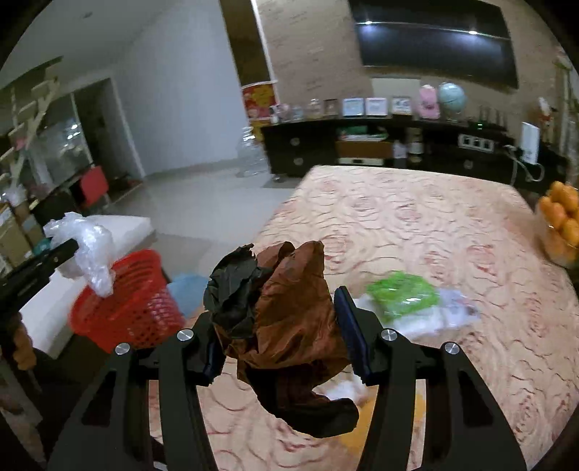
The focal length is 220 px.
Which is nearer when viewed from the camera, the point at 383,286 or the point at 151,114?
the point at 383,286

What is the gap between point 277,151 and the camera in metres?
1.477

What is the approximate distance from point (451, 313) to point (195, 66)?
2.652 metres

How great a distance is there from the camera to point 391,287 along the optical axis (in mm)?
205

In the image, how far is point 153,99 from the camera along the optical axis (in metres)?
2.104

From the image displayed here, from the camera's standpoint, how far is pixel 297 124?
51.55 inches

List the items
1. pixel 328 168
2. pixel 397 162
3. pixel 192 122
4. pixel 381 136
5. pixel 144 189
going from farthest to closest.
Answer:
pixel 144 189 > pixel 192 122 > pixel 397 162 > pixel 381 136 > pixel 328 168

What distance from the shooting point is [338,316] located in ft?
0.321

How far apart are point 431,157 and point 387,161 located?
0.335 meters

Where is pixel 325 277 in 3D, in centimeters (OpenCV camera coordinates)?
(5.3, 5.4, 30.7)

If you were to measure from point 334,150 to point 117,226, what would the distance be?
1.276m

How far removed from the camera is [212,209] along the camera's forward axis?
155.6cm

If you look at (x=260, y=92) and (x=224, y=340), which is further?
(x=260, y=92)

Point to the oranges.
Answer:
(561, 225)

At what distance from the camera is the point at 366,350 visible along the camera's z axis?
68mm

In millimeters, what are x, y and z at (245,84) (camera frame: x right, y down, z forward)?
(-378, -1381, 1631)

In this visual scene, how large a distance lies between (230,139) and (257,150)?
500mm

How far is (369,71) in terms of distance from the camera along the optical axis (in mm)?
1211

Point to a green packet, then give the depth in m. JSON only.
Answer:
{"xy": [402, 294], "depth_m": 0.189}
